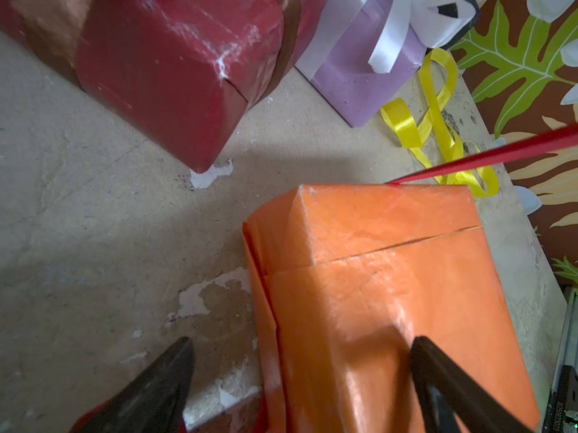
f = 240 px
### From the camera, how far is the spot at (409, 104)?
0.315 metres

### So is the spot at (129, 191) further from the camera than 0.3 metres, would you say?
No

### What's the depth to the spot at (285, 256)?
0.098 metres

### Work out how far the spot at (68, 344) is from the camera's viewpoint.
0.111 metres

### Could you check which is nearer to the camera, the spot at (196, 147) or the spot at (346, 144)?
The spot at (196, 147)

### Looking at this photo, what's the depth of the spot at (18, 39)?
0.126 metres

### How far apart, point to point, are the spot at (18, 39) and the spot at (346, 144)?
0.215 metres

